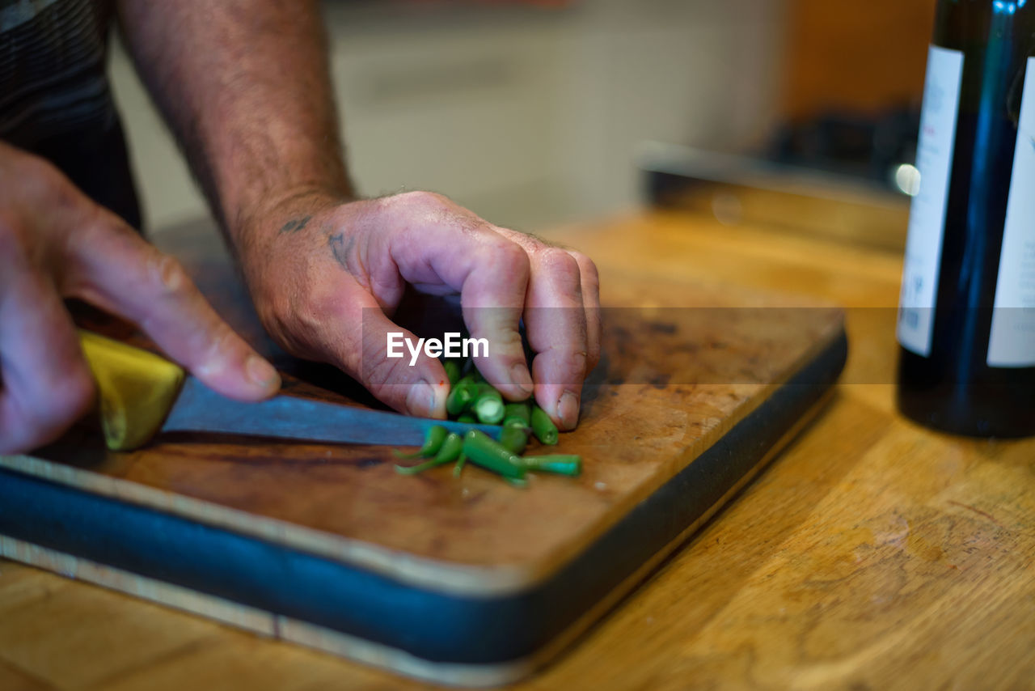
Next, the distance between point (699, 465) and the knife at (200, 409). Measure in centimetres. 16.9
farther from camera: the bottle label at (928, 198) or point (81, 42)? point (81, 42)
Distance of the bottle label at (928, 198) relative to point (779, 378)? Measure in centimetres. 8.5
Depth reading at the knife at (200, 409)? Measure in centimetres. 46.6
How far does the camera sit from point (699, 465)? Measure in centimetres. 45.9
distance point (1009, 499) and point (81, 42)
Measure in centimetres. 41.5
